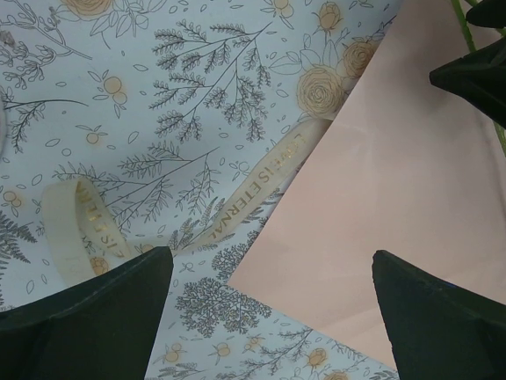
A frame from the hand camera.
left/right distance from the fingertips to the cream ribbon at (75, 210)
Measure in m. Use a full sentence.
Answer: In the left-right direction, the cream ribbon at (75, 210) is displaced from the claw by 0.145 m to the left.
The cream ribbon at (75, 210): still ahead of the fingertips after they advance 0.1 m in the direction they face?
Answer: No
